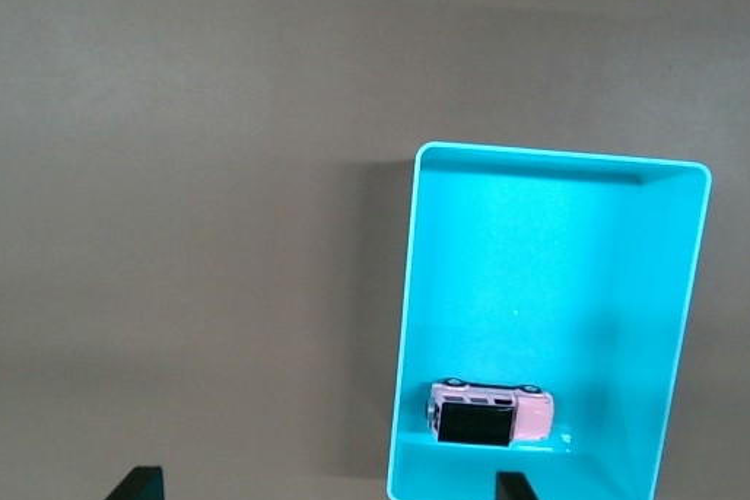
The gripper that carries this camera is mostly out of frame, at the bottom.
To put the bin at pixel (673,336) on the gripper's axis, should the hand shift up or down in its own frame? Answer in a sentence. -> For pointing at the bin at pixel (673,336), the required vertical shift in the gripper's own frame is down.
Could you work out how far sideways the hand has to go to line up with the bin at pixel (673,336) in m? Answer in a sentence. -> The lateral offset of the bin at pixel (673,336) from the gripper fingertips is 0.276 m right.
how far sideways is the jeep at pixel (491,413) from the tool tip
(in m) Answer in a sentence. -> Lining my fingers up with the jeep at pixel (491,413) takes a sideways move of 0.126 m right.
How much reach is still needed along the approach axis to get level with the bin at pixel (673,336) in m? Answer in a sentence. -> In the pointing direction, the distance still to close between the jaws and the bin at pixel (673,336) is 0.320 m.
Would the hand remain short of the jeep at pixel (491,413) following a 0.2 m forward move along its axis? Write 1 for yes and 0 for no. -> 1
